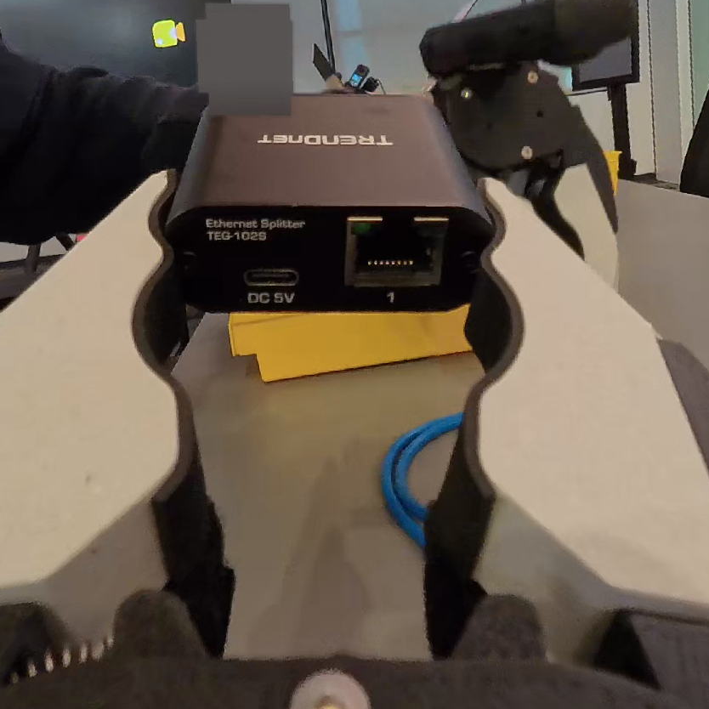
Guess how far the small black metal ethernet switch seen at [327, 208] is from the lens.
=> It's roughly 0.104 meters from the lens.
Guess how far the point at [21, 390] is from the lens.
=> It's roughly 0.081 meters from the lens.
Guess how far the point at [350, 109] is from the lens.
=> It's roughly 0.133 meters from the lens.
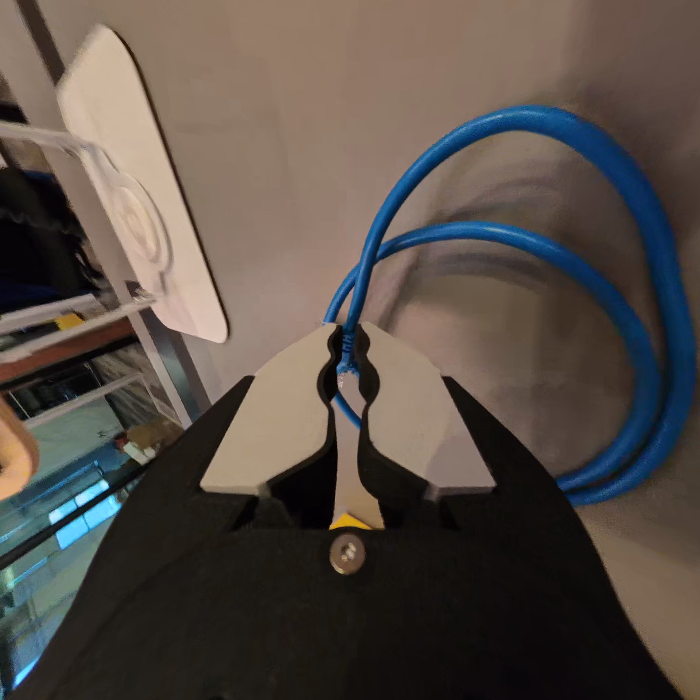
Guess how far the point at [540, 139] is from the lens.
=> It's roughly 0.093 meters from the lens.
Guess how far the point at [120, 76] is from the lens.
=> It's roughly 0.201 meters from the lens.
Guess how far the point at [624, 467] is from the lens.
=> It's roughly 0.121 meters from the lens.
